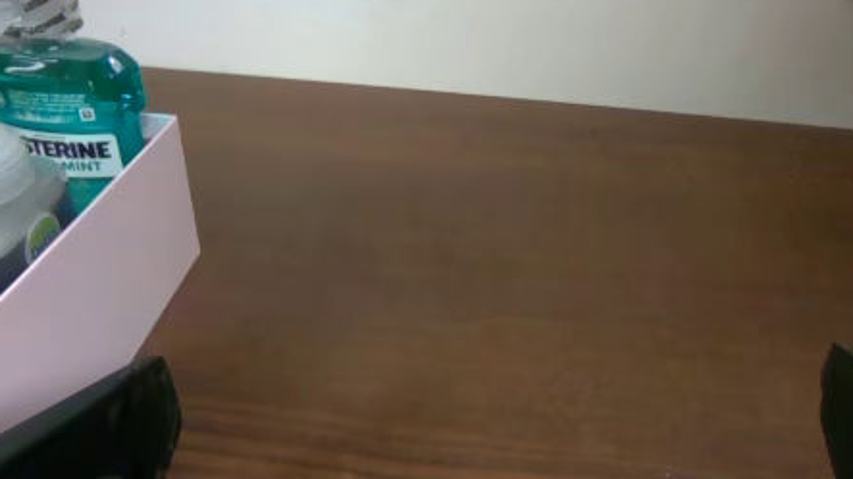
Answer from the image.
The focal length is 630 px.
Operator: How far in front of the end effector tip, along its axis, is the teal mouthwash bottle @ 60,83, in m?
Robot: 0.203 m
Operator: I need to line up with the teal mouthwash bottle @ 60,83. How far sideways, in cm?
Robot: 19.4 cm left
